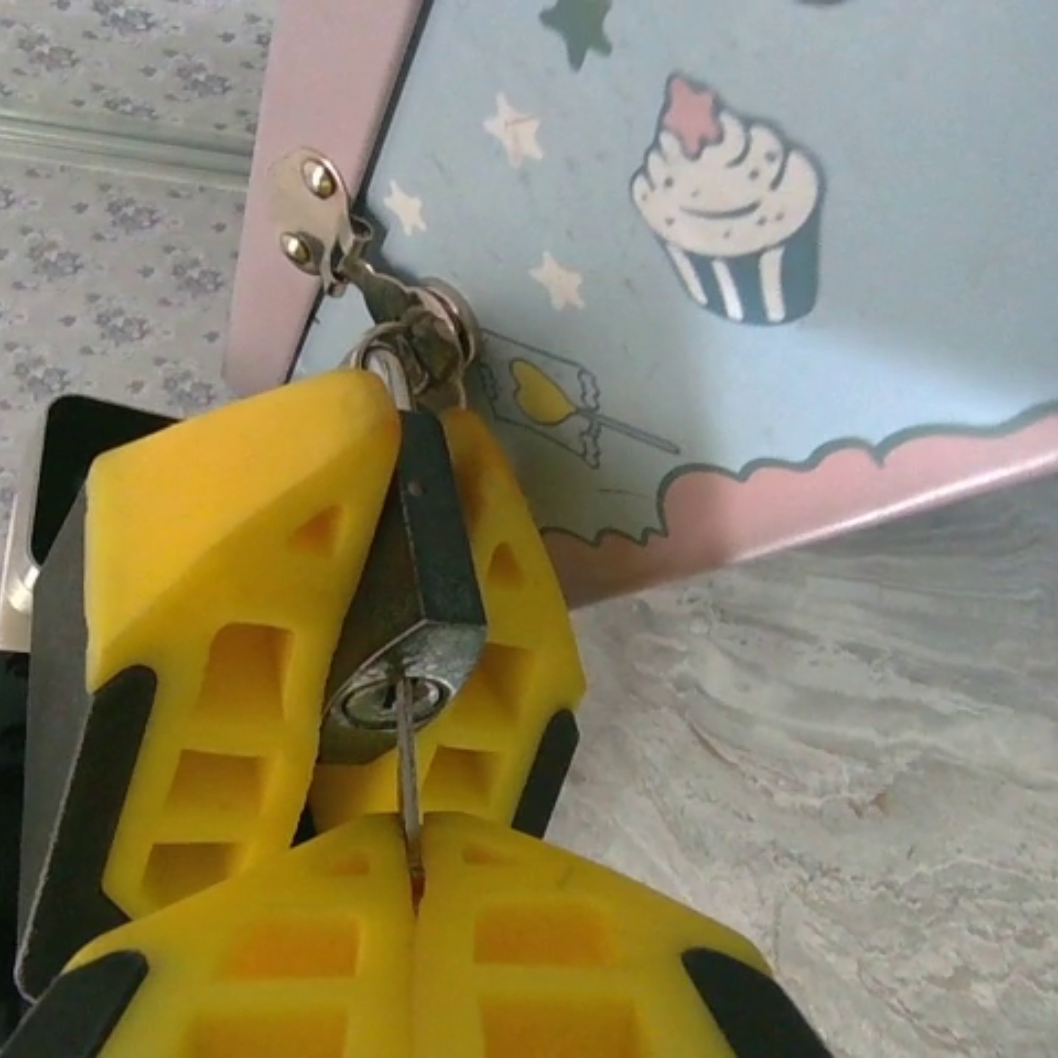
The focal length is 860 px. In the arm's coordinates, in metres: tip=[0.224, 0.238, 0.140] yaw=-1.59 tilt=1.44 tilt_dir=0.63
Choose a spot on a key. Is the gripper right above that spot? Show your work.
Key: pixel (406, 774)
Where the gripper would land: (413, 855)
Offset right in the image ≈ 0.011 m
Offset up in the image ≈ 0.006 m
Image right, in the arm's axes = (cos(yaw), sin(yaw)) = (cos(-1.59), sin(-1.59)) = (-0.019, -1.000)
Image up, in the arm's axes = (-sin(yaw), cos(yaw)) = (1.000, -0.019)
Move = offset right × image right + offset up × image up = 0.011 × (-0.019, -1.000) + 0.006 × (1.000, -0.019) = (0.006, -0.011) m
Goal = tip + move = (0.224, 0.238) + (0.006, -0.011) = (0.230, 0.227) m
Length of the move = √(0.006² + (-0.011)²) = 0.013 m
Lined up (within 0.02 m)? 0.013 < 0.02, so yes
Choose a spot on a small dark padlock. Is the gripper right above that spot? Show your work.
Small dark padlock: pixel (428, 578)
Where the gripper would land: (413, 855)
Offset right in the image ≈ 0.025 m
Offset up in the image ≈ 0.021 m
Image right, in the arm's axes = (cos(yaw), sin(yaw)) = (cos(-1.59), sin(-1.59)) = (-0.019, -1.000)
Image up, in the arm's axes = (-sin(yaw), cos(yaw)) = (1.000, -0.019)
Move = offset right × image right + offset up × image up = 0.025 × (-0.019, -1.000) + 0.021 × (1.000, -0.019) = (0.021, -0.025) m
Goal = tip + move = (0.224, 0.238) + (0.021, -0.025) = (0.245, 0.213) m
Length of the move = √(0.021² + (-0.025)²) = 0.033 m
Lined up (within 0.02 m)? 0.033 ≥ 0.02, so no
